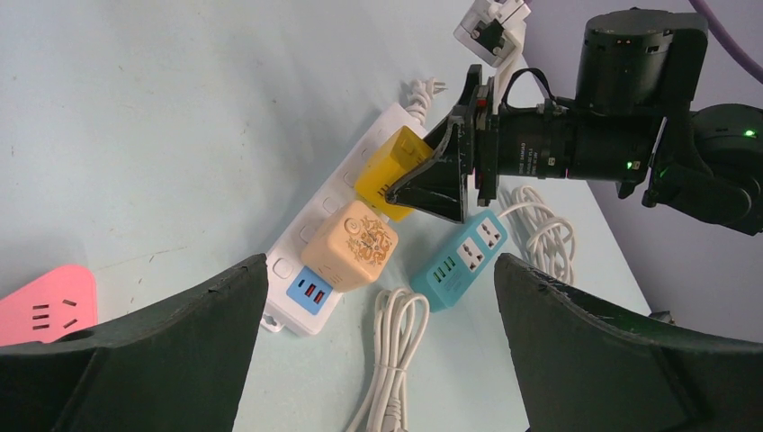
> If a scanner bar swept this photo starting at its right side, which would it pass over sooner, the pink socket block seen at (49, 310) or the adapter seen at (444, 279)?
The adapter.
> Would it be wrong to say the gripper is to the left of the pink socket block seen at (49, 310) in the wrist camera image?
Yes.
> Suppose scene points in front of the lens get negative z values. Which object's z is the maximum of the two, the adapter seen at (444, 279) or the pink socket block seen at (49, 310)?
The pink socket block.
